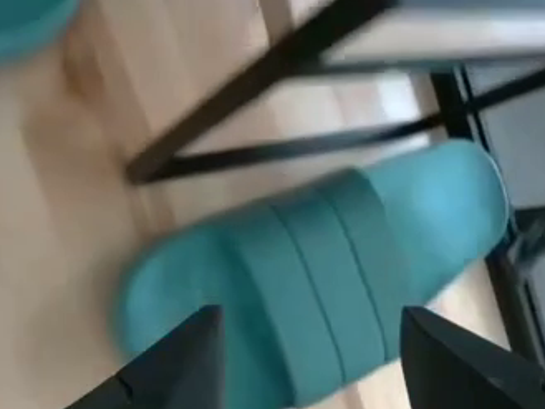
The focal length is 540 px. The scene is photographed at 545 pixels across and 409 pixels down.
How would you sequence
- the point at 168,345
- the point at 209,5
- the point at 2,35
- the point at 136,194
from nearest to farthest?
the point at 168,345 < the point at 2,35 < the point at 136,194 < the point at 209,5

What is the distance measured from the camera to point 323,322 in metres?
0.236

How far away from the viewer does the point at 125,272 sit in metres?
0.238

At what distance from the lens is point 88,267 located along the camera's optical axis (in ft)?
0.757

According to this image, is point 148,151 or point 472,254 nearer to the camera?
point 148,151

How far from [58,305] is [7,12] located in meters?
0.118

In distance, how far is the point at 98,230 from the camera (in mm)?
236

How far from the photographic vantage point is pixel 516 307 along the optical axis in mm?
358

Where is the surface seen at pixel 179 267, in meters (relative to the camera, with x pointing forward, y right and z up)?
(0.237, -0.041, -0.028)

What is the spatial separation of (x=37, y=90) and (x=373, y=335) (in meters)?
0.183

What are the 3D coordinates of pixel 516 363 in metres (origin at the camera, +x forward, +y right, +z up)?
(0.078, 0.036, -0.023)

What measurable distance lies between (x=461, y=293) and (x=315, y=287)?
0.497ft

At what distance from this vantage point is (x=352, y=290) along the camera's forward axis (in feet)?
0.790

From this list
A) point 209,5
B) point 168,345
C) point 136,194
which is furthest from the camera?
point 209,5

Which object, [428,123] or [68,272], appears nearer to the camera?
[68,272]

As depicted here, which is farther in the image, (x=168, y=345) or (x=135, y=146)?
(x=135, y=146)

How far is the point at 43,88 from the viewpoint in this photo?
236mm

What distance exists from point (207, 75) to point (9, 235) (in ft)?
0.406

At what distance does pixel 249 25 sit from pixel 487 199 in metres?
0.178

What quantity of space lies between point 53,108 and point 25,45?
2.8 cm

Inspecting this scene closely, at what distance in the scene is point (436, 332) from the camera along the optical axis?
91 millimetres

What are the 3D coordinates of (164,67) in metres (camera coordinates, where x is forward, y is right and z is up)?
(0.268, -0.053, 0.067)

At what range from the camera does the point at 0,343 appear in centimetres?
20.8
